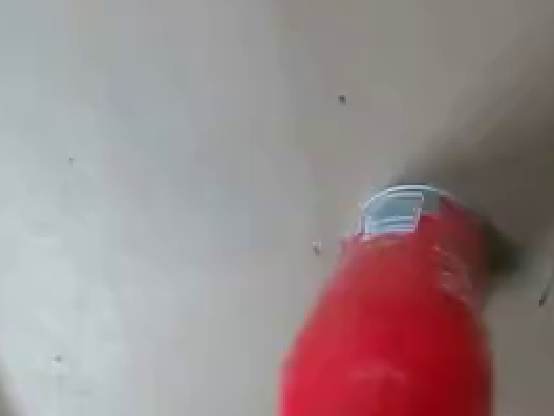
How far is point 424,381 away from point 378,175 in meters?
0.130

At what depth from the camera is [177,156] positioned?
0.985 ft

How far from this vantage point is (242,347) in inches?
12.46

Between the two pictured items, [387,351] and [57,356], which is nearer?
[387,351]

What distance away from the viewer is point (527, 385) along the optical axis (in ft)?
0.965

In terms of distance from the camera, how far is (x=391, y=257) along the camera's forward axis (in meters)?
0.213

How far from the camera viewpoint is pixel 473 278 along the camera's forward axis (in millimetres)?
228

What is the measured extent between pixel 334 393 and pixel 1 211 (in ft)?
0.657

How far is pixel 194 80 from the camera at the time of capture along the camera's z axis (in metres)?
0.291

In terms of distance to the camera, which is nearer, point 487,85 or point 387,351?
point 387,351

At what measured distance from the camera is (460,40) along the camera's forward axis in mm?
265

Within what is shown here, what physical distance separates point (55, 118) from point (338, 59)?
105 mm

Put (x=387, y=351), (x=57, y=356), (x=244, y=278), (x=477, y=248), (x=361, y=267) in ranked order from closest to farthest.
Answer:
(x=387, y=351) → (x=361, y=267) → (x=477, y=248) → (x=244, y=278) → (x=57, y=356)

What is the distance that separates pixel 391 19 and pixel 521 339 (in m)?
0.124

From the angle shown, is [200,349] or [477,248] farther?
[200,349]

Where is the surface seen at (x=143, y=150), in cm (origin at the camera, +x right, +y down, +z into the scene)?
(-4.6, -2.1, 30.3)

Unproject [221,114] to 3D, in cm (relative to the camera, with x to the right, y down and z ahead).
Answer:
(-1.8, -3.3, 29.2)

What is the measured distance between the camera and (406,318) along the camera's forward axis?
0.588ft

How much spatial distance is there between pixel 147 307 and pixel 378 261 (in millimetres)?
135

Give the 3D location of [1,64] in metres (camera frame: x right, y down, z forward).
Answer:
(-0.096, -0.051, 0.306)

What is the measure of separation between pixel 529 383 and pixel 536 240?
0.186 feet

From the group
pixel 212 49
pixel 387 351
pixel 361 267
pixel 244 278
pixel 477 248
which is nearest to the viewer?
pixel 387 351

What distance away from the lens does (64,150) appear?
31.0cm
